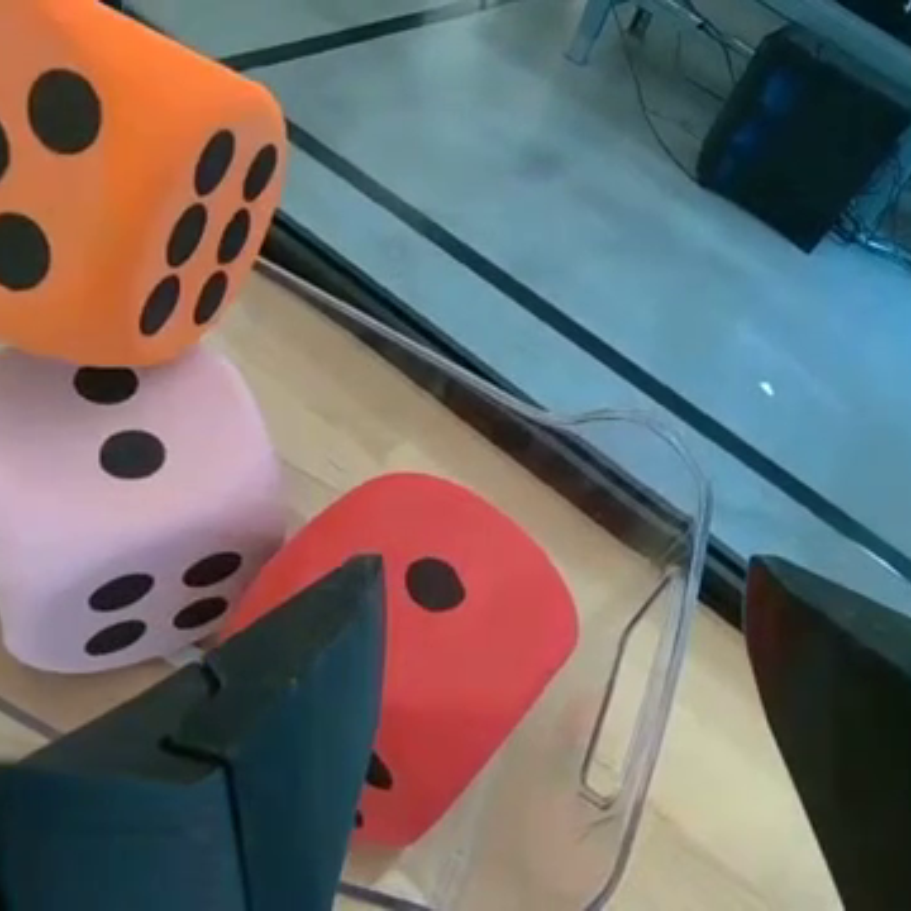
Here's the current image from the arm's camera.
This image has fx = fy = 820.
Measured in the wrist cam image, the red die at column 451, row 608's vertical distance from the end effector's aim line is six centimetres down.
The pale pink die at column 110, row 517 is positioned to the gripper's left.
Along where the gripper points, the separation between its tips and the red die at column 451, row 608 is ten centimetres.
Compared with the jaws, the red die at column 451, row 608 is off to the left.
